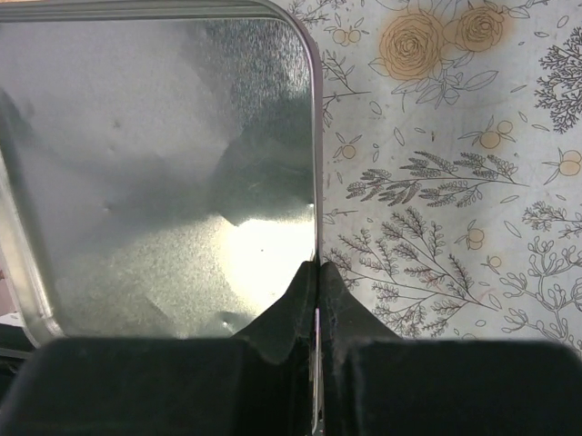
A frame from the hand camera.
- Tell me which of the spot at pixel x=309, y=157 and the spot at pixel x=493, y=84 is more distant from the lens.
= spot at pixel x=493, y=84
- How far away from the viewer does the spot at pixel x=24, y=155 sit (centimetres)? Digits only.
= 20
- Between the spot at pixel x=96, y=84 and the spot at pixel x=492, y=188, which is nearer the lens?
= spot at pixel x=96, y=84
- How far away from the viewer does the spot at pixel x=472, y=104 sit (centimetres)? Digits only.
= 24
- Estimate how far from the lens the spot at pixel x=342, y=70 is. I need it in centimetres. Digits only.
= 26
- Roughly how far is the spot at pixel x=309, y=157 from the spot at pixel x=24, y=155 in the actual scene (centimetres)? Digits only.
= 14
- How far is the spot at pixel x=342, y=70 away from the spot at pixel x=96, y=84 (centimetres)? Digits only.
= 15
